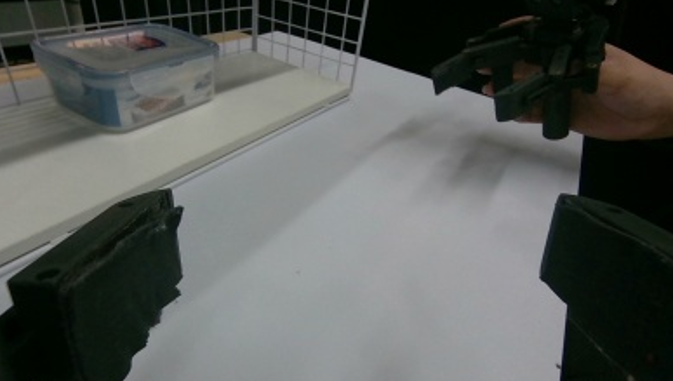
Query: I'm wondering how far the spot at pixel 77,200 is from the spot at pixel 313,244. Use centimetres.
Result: 14.5 cm
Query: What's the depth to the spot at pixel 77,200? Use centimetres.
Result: 22.0 cm
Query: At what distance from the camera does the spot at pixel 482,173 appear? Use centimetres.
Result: 35.7 cm
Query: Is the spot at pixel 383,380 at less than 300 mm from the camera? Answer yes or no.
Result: yes
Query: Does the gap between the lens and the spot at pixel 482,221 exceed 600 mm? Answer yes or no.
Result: no
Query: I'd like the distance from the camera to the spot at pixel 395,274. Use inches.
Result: 9.2 in
